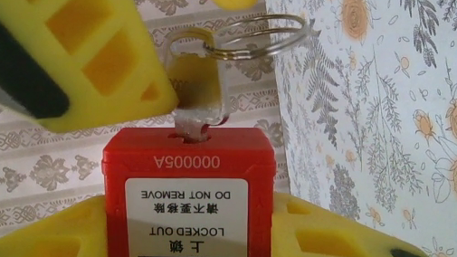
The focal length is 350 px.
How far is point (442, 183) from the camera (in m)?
0.252
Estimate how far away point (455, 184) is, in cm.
23.9
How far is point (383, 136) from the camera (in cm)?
31.6
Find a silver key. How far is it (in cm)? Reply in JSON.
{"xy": [195, 88], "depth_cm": 8.3}
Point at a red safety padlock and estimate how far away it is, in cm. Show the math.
Location: (187, 220)
Endpoints: (106, 213), (271, 213)
Size in the image = 271 - 106 = 165 px
Real size ~ 3.7 cm
Depth = focal length * real size / size in the image = 350 * 3.7 / 165 = 7.8 cm
